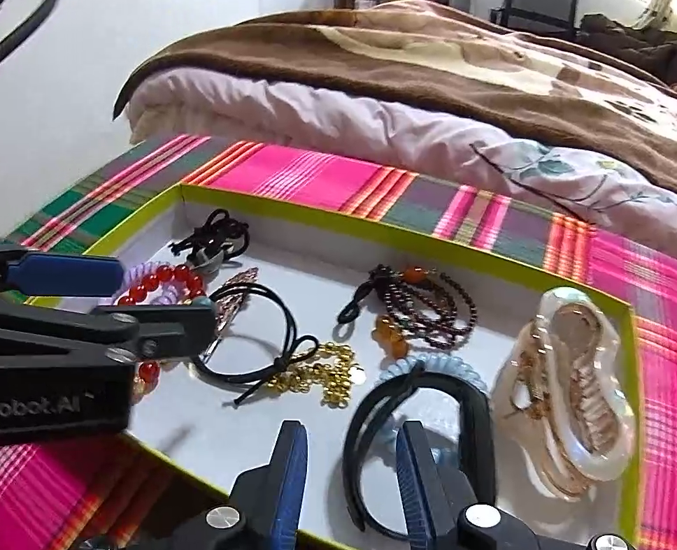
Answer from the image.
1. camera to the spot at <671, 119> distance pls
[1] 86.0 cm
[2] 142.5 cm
1
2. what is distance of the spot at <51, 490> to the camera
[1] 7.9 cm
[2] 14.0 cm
2
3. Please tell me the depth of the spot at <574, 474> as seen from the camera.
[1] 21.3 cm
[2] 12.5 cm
2
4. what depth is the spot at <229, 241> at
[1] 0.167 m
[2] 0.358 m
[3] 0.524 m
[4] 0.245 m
4
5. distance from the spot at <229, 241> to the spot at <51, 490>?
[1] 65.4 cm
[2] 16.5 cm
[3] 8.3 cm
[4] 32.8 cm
2
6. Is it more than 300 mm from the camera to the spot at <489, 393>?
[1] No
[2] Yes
1
